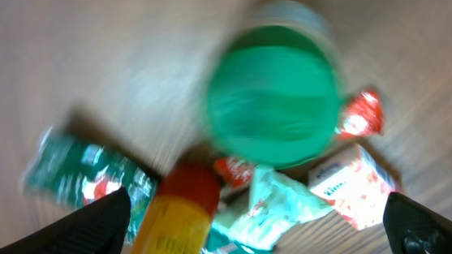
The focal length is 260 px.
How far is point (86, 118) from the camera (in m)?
0.255
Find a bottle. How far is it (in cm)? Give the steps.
Pixel: (175, 226)
Opposite edges: (151, 203), (210, 226)
Size in pixels = √((210 - 151)² + (226 - 203)²) = 63 px
Physical size ≈ 5.5 cm
Depth = focal length × physical size / size in pixels = 260 × 5.5 / 63 = 22.7 cm
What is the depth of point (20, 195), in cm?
35.6
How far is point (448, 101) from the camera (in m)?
0.191
